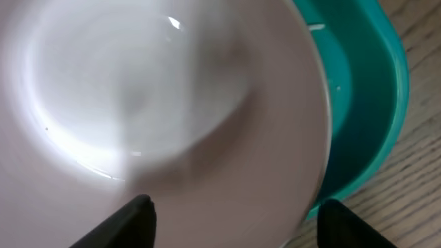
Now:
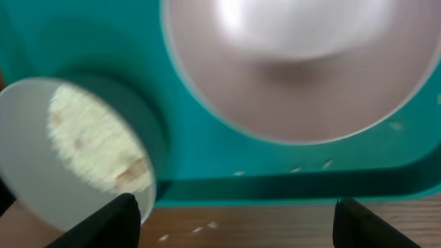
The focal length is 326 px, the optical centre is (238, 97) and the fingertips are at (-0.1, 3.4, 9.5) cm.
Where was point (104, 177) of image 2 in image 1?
out of view
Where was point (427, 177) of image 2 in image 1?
[363, 154]
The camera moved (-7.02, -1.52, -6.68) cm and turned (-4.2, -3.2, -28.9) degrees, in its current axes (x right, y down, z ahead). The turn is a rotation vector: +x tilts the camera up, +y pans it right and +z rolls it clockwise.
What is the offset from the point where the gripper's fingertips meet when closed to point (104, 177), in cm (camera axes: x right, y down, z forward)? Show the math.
Same point in image 1: out of view, so can't triangulate
Depth: about 24.8 cm
Right of the camera = (x - centre x) * depth / focal length = (104 - 238) * 24.8 / 326 = -10.2 cm
Down from the camera = (y - centre y) * depth / focal length = (177 - 97) * 24.8 / 326 = 6.1 cm
From the fingertips = (right, down, depth) - fingertips = (-10.2, 6.1, 24.8) - (-0.1, 3.4, 9.5) = (-10.1, 2.7, 15.3) cm
Between the fingers? no
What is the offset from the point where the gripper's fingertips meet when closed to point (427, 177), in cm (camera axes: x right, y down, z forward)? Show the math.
Same point in image 1: (363, 154)
Lens distortion: small
With the camera's turn undone = (363, 154) rotated by (4.2, 3.2, 28.9) degrees = (343, 189)
Parallax in x = 343 - 427 = -84 px
Pixels from centre = 343 - 238 = 105 px
Depth = (focal length * move right - pixels from centre * move ahead) / parallax = (326 * (-7.02) - 105 * (-6.68)) / (-84) = (-2288.52 - (-701.4)) / (-84) = -1587.12 / (-84) = 18.9 cm
Right of the camera: about 11.1 cm
Down from the camera: about 4.7 cm
From the fingertips = (right, down, depth) - fingertips = (11.1, 4.7, 18.9) - (-0.1, 3.4, 9.5) = (11.2, 1.3, 9.4) cm
Between the fingers? no
